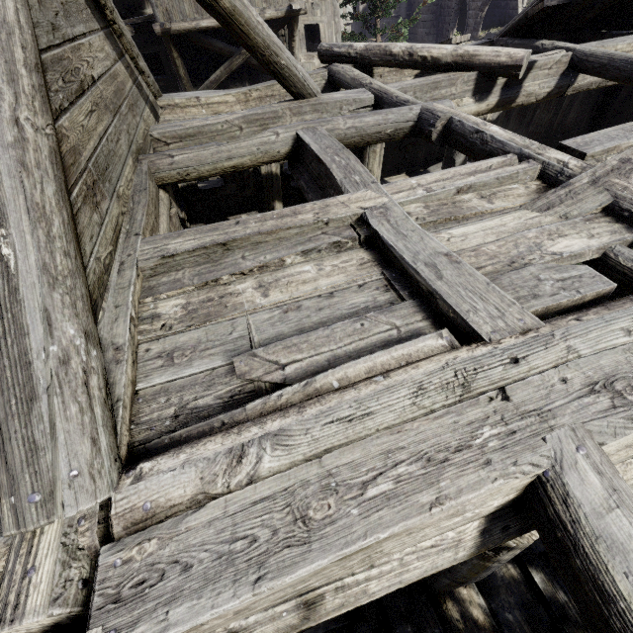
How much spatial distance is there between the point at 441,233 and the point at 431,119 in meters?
2.74

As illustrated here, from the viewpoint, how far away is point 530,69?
6.64 m

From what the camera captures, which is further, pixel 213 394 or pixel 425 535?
pixel 213 394

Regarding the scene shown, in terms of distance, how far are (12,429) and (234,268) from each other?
70.0 inches

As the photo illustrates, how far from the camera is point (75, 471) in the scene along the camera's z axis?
136cm

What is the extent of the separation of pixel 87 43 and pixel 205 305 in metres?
3.65

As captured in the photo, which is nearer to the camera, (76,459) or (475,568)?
(76,459)

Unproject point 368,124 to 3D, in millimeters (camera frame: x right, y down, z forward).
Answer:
(783, -2899, 4770)

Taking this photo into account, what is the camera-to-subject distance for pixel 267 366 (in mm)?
2049

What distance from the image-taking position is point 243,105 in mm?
7602

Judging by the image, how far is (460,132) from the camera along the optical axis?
4348mm

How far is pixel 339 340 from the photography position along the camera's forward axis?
214cm

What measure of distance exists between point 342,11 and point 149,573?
33.9 meters

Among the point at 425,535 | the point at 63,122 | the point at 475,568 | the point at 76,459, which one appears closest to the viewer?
the point at 76,459

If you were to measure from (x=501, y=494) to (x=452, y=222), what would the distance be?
242cm

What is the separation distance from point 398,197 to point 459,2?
98.9 feet

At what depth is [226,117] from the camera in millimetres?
5590

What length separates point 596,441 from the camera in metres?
1.46

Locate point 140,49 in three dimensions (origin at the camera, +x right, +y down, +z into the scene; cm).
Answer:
(-794, -1205, 1431)

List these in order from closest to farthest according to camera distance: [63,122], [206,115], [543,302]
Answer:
[543,302] → [63,122] → [206,115]

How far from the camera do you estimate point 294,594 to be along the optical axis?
1.40m

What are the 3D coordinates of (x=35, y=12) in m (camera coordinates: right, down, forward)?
(-2.31, -2.49, 2.60)
